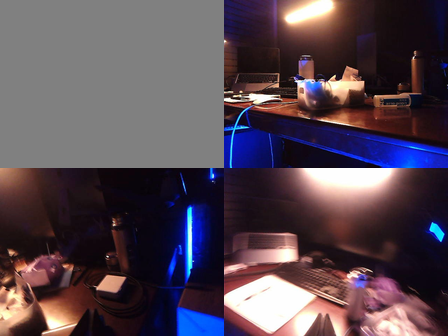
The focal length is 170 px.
if the hand moves 770 millimetres straight ahead, does it still fall short of the flat white block @ (x=112, y=284)
Answer:
No.
If the gripper were to line up with the flat white block @ (x=112, y=284), would it shift left or right?
Answer:
Right.
